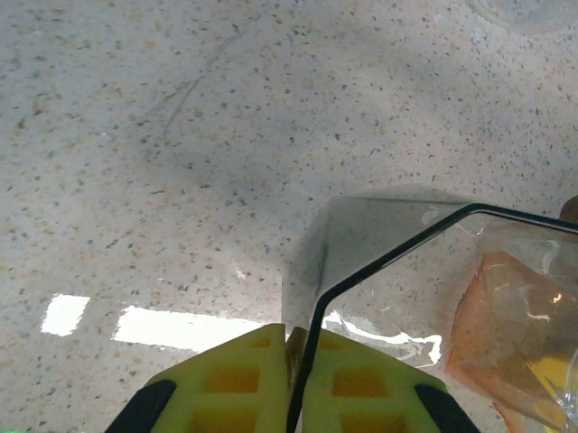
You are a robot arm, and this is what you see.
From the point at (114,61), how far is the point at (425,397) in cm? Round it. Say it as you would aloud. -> nineteen centimetres
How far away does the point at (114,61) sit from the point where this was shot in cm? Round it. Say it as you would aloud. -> seventeen centimetres
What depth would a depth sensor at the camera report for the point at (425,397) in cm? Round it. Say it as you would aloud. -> six centimetres
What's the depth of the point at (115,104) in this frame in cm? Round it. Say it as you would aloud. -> seventeen centimetres
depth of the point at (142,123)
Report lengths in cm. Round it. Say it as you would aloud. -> eighteen centimetres
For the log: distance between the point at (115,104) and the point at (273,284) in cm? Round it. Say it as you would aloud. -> thirteen centimetres
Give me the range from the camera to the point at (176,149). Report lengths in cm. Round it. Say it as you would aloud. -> eighteen centimetres
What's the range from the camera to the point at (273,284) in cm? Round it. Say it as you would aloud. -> twenty-one centimetres
